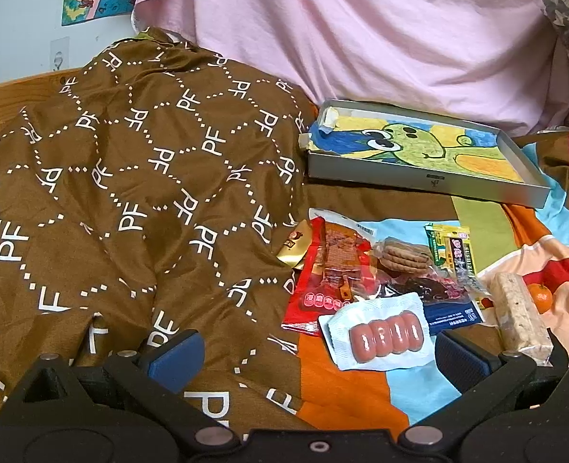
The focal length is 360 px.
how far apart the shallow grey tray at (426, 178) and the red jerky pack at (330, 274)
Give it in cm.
Estimated: 20.2 cm.
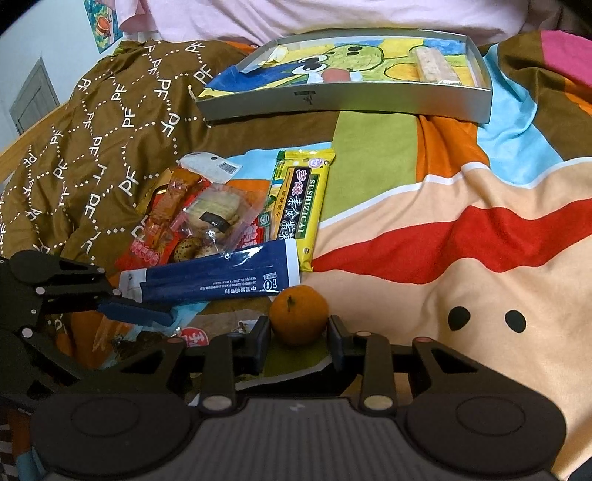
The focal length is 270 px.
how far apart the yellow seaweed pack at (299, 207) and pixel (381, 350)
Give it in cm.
Estimated: 15.4 cm.
